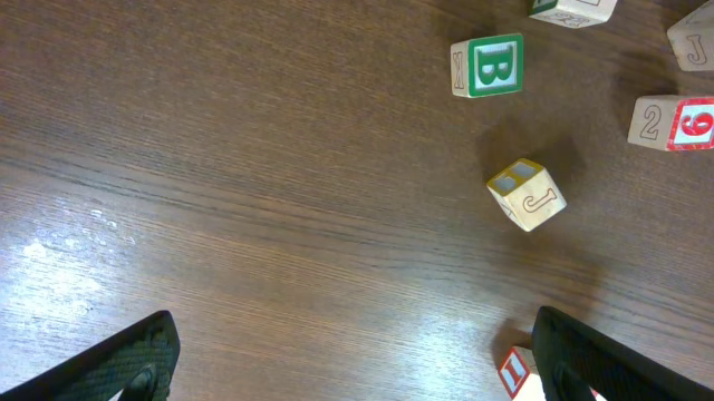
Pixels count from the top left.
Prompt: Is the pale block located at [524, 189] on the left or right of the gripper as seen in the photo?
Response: The pale block located at [524, 189]? right.

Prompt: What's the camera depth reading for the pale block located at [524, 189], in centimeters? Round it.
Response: Depth: 22 centimeters.

